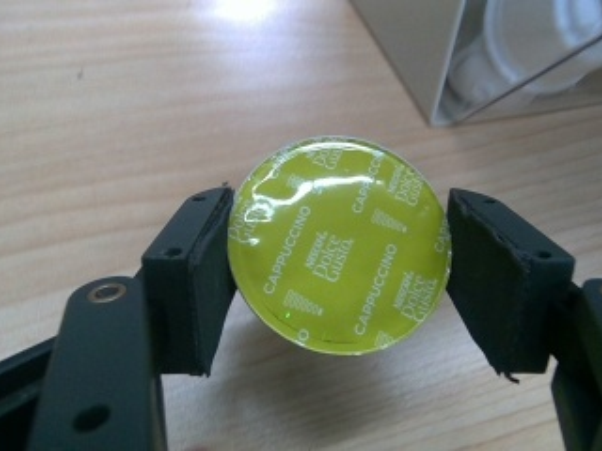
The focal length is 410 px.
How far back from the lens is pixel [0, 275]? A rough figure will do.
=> 0.14 m
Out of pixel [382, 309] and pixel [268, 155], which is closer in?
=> pixel [382, 309]
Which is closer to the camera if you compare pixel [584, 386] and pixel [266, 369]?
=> pixel [584, 386]
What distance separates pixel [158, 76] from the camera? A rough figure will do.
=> 0.20 m
